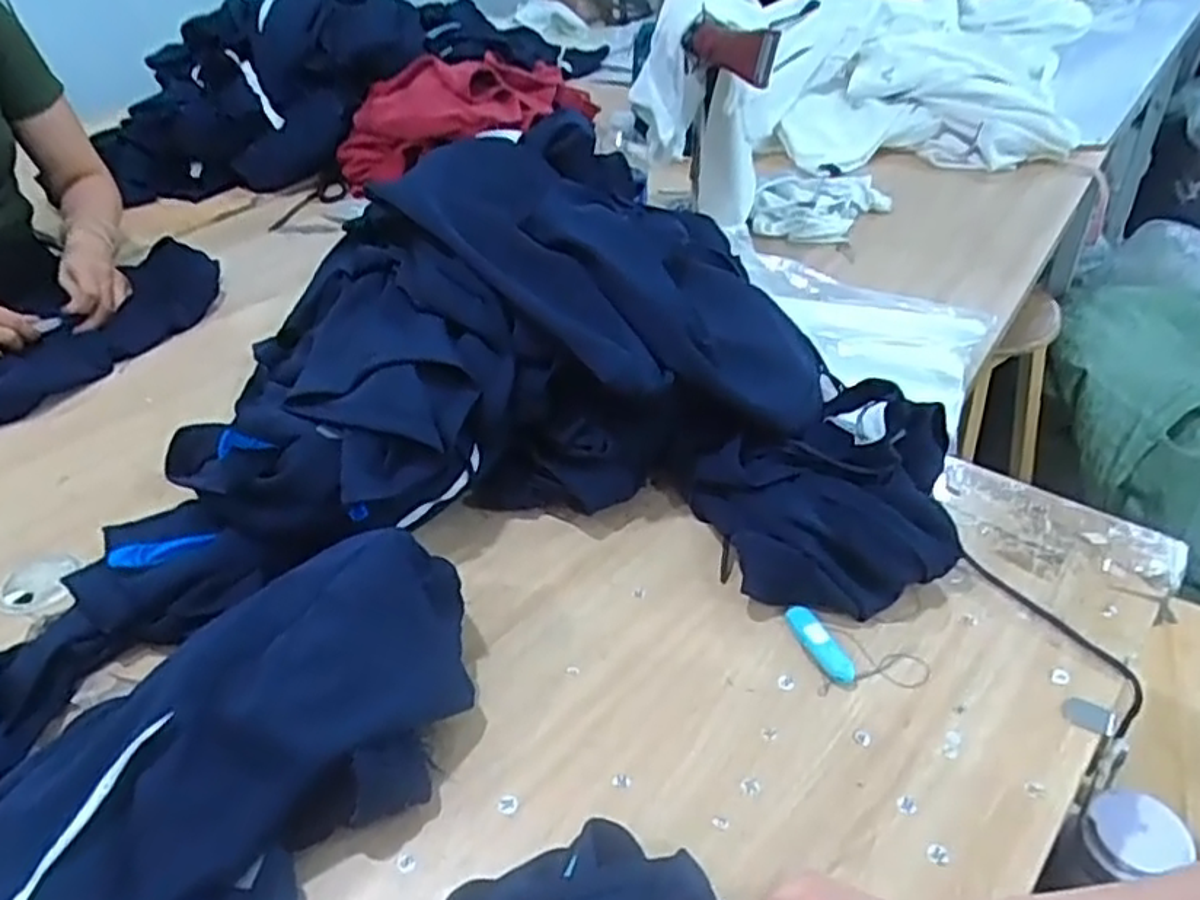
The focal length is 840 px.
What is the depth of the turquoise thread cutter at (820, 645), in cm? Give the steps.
Edge pixels: (789, 607), (852, 684)
True size across the view ~ 7.0 cm
Apparent size = sqrt((852 - 789)**2 + (684 - 607)**2) = 99 px
Distance = focal length * true size / apparent size = 840 * 7.0 / 99 = 59.4 cm
